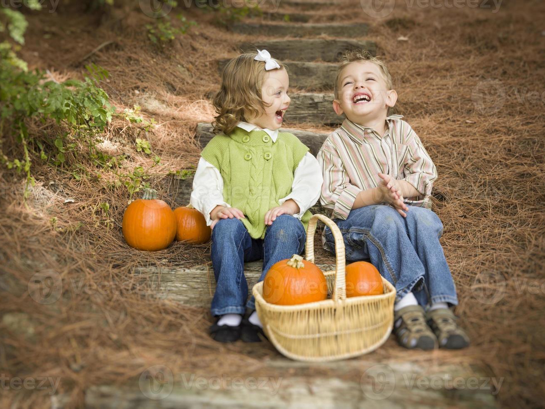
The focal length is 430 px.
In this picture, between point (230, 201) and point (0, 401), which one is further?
point (230, 201)

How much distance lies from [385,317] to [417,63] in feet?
11.4

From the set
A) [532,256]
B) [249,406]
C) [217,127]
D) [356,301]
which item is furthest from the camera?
[217,127]

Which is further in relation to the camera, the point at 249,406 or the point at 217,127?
the point at 217,127

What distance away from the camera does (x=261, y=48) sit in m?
4.62

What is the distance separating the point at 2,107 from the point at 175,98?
5.88 feet

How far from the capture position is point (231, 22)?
5.61m

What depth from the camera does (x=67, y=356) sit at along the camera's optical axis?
161 centimetres

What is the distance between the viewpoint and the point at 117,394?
150 cm

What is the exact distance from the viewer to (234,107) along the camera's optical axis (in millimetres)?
2567

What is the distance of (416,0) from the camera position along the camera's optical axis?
707 cm

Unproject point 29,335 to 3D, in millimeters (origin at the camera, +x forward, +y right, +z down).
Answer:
(1683, -953, 513)

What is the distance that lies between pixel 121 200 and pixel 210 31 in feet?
10.4

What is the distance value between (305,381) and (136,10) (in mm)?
4450

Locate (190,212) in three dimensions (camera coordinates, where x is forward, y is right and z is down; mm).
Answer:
(2742, -521, 52)

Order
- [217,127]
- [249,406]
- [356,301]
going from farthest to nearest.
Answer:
[217,127] → [356,301] → [249,406]

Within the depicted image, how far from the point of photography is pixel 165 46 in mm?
4241

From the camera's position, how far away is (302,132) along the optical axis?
10.7 ft

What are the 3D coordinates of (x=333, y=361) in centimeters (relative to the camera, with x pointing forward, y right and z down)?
(172, 24, 62)

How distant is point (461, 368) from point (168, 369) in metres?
1.09

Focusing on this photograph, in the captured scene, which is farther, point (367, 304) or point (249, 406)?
point (367, 304)

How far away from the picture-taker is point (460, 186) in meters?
3.01

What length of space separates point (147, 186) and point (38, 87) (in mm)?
841
